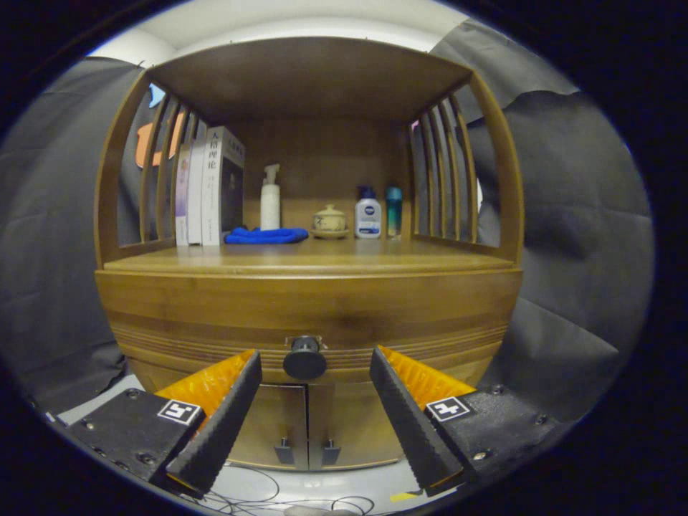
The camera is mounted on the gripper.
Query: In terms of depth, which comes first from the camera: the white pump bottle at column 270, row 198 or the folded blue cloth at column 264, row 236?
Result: folded blue cloth
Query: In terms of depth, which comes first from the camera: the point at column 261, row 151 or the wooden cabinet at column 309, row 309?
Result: wooden cabinet at column 309, row 309
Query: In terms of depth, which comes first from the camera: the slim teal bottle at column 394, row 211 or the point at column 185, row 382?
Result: point at column 185, row 382
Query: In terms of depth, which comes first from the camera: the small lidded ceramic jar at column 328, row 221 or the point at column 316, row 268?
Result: point at column 316, row 268
